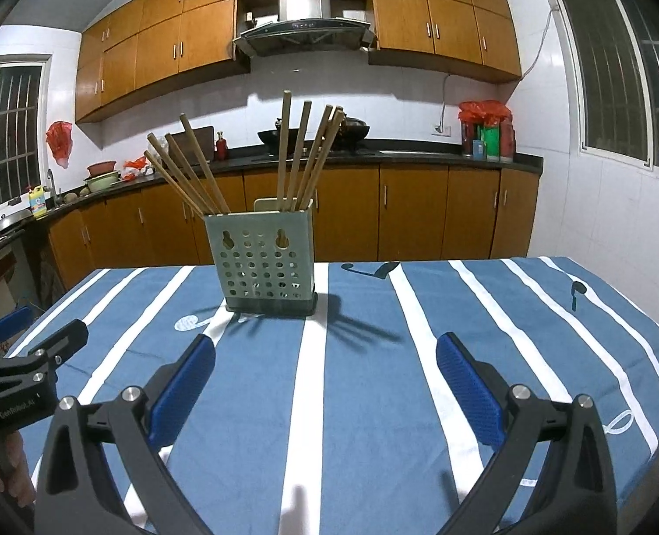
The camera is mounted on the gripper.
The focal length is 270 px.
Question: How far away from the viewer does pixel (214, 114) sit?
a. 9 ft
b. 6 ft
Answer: b

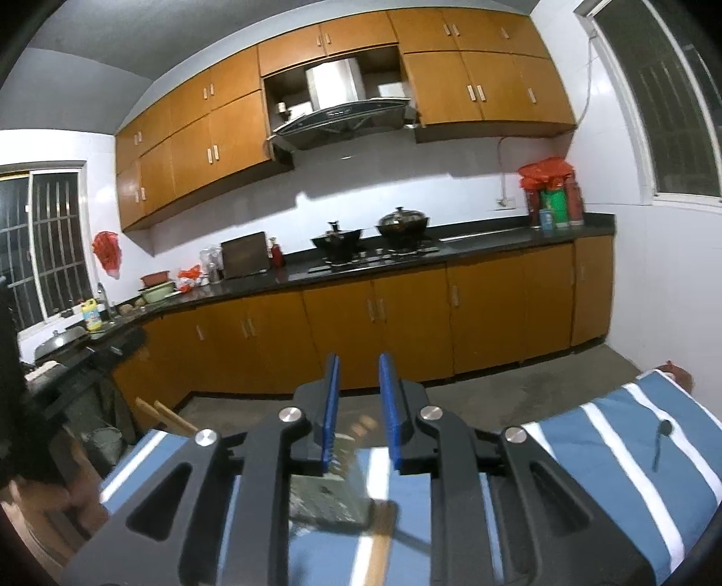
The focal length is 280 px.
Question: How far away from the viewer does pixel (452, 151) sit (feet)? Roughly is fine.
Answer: 5 ft.

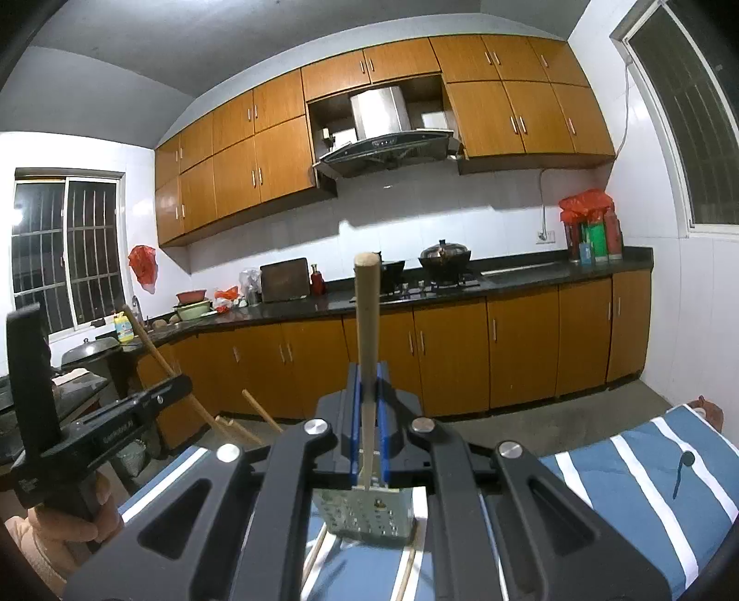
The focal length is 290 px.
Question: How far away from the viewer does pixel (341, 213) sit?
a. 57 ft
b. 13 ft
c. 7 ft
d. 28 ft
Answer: c

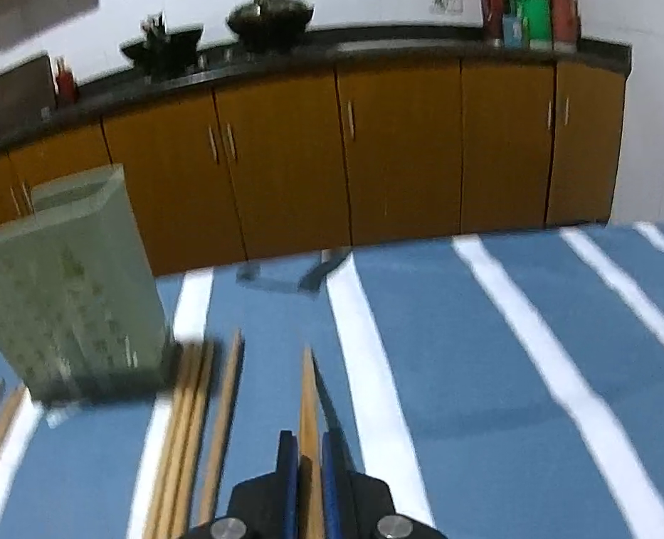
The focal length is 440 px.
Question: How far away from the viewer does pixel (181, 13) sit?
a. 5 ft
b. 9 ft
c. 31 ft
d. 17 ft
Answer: a

